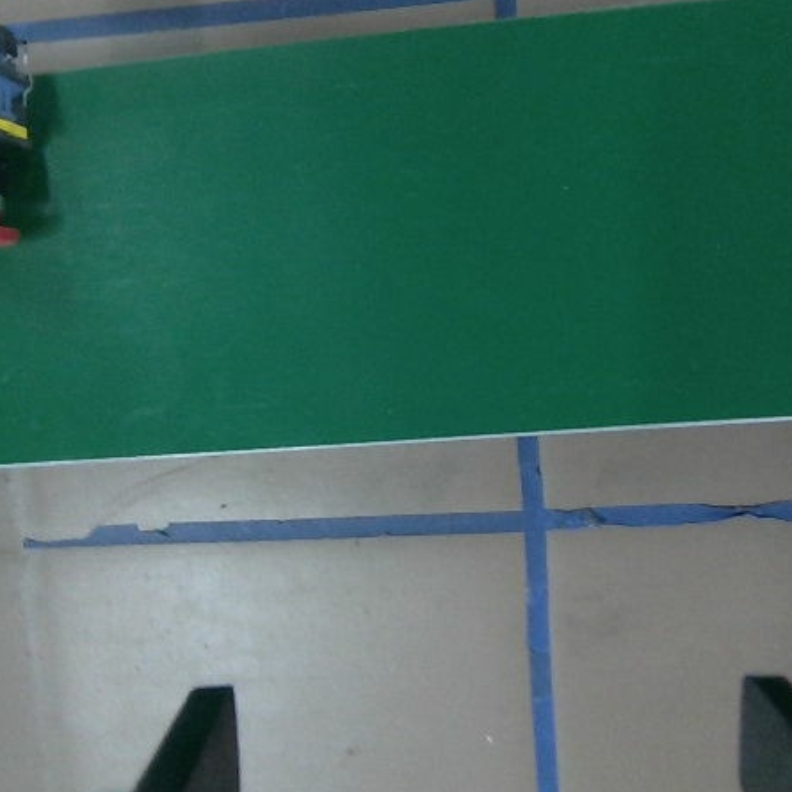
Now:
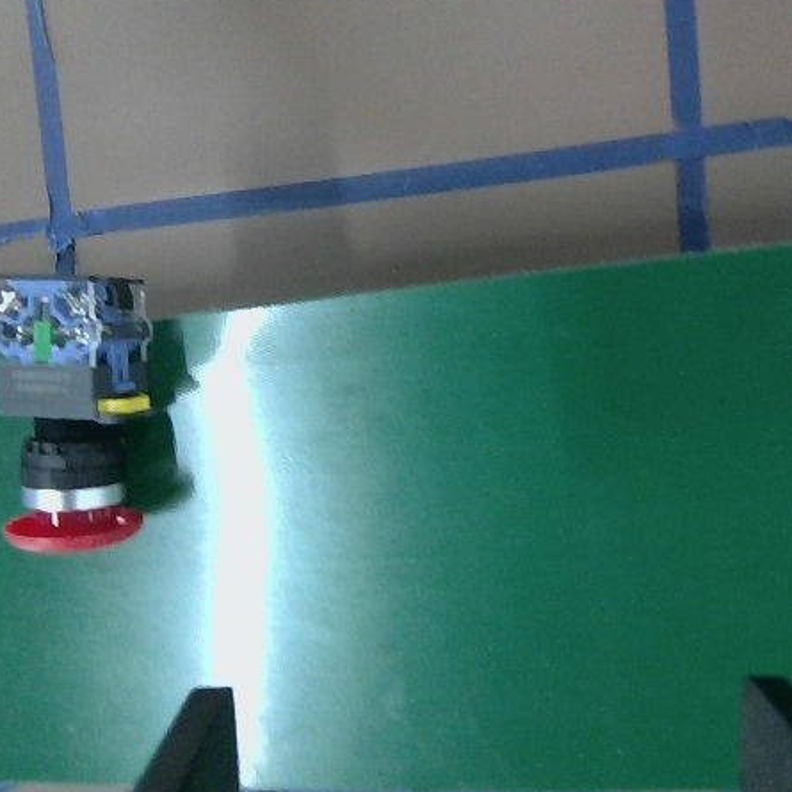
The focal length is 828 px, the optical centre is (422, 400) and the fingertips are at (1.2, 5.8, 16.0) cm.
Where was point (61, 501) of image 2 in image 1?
out of view
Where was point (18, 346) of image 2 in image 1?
out of view
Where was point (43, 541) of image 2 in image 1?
out of view
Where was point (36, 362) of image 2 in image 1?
out of view
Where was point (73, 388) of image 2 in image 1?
out of view
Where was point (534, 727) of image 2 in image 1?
[332, 396]
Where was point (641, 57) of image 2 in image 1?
out of view
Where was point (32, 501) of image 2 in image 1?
out of view
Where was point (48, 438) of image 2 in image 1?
out of view
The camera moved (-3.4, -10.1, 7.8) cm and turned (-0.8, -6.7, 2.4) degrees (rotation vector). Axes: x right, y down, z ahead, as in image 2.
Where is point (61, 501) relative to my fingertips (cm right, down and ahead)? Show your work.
In image 1: out of view, so can't triangulate
Depth by eye ≈ 24.0 cm
Right of the camera = (x - centre x) × depth / focal length = (61 - 422) × 24.0 / 828 = -10.5 cm
Down from the camera = (y - centre y) × depth / focal length = (501 - 400) × 24.0 / 828 = 2.9 cm
From the fingertips = (right, down, depth) - fingertips = (-10.5, 2.9, 24.0) - (1.2, 5.8, 16.0) = (-11.7, -2.9, 8.0) cm
Is that point where the fingertips would close? no
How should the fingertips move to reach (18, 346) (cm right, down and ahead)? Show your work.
In image 1: out of view, so can't triangulate
Depth by eye ≈ 23.8 cm
Right of the camera = (x - centre x) × depth / focal length = (18 - 422) × 23.8 / 828 = -11.6 cm
Down from the camera = (y - centre y) × depth / focal length = (346 - 400) × 23.8 / 828 = -1.6 cm
From the fingertips = (right, down, depth) - fingertips = (-11.6, -1.6, 23.8) - (1.2, 5.8, 16.0) = (-12.8, -7.4, 7.8) cm
Is that point where the fingertips would close? no
